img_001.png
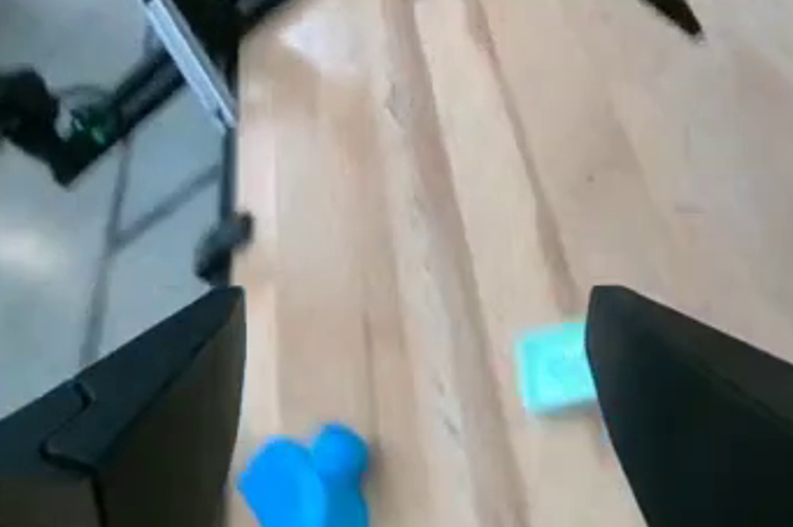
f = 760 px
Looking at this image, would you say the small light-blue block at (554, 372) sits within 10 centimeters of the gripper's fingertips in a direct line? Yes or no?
no
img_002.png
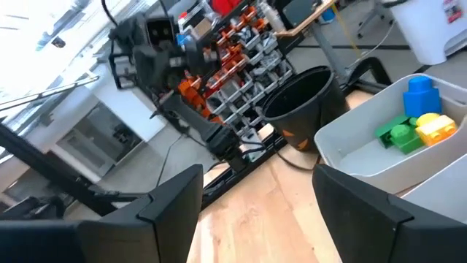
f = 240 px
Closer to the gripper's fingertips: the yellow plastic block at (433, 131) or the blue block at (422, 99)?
the yellow plastic block
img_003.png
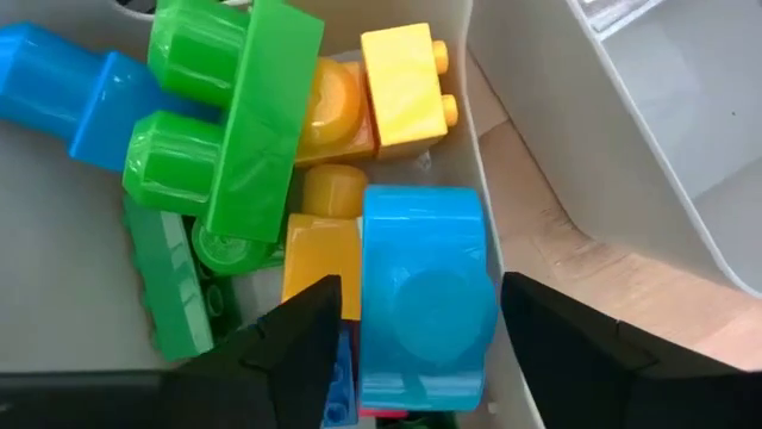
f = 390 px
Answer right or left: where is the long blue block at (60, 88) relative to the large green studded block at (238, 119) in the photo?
left
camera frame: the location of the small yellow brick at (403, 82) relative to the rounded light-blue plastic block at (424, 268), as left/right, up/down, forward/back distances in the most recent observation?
left 0.5 centimeters, up 5.0 centimeters, forward 0.9 centimeters
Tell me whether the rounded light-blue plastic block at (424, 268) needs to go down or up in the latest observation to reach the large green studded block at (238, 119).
up
